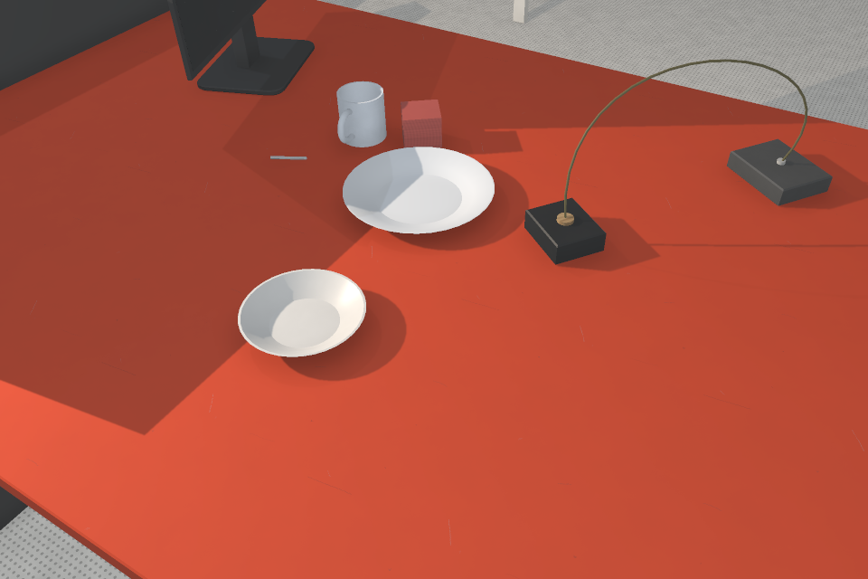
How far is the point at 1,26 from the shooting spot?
4.600 feet

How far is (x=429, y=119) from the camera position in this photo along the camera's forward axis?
120.8 cm

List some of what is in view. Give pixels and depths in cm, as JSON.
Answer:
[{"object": "mug", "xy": [361, 117], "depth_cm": 122.6}, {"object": "block", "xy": [421, 124], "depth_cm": 121.2}]

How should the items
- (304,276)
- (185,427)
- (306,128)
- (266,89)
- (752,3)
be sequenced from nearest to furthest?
1. (185,427)
2. (304,276)
3. (306,128)
4. (266,89)
5. (752,3)

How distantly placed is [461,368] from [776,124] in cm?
76.0

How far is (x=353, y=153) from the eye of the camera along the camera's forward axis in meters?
1.249

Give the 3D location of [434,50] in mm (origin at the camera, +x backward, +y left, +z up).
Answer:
(-1528, -1, 473)

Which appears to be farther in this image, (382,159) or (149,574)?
(382,159)

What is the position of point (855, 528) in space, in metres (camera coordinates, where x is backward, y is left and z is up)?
(-0.732, -0.400, -0.227)

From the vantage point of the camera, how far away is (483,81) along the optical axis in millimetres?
1423

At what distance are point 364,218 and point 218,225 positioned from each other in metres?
0.216

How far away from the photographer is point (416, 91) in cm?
140.0

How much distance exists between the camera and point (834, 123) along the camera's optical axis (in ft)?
4.215

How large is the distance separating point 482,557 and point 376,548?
100 millimetres

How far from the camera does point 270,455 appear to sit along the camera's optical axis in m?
0.810

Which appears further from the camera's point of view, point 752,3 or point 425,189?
point 752,3

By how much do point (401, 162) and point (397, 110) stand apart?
0.188 m

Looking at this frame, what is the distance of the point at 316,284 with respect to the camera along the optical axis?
38.99 inches
